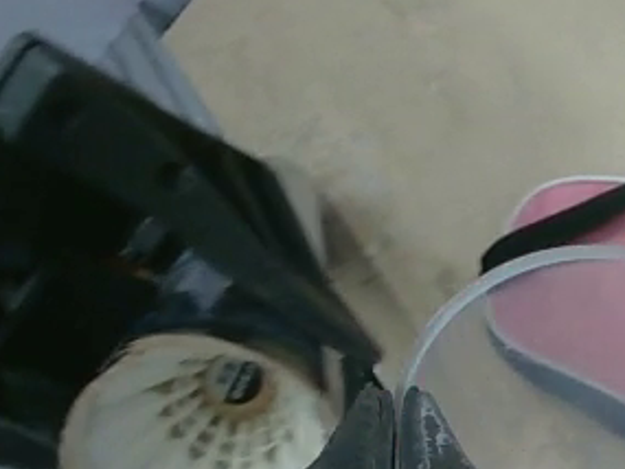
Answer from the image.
the spot at (x=7, y=413) depth value (m) ... 0.25
the spot at (x=349, y=93) depth (from camera) (m) ... 0.61
estimated depth of the spot at (x=237, y=294) (m) ... 0.24
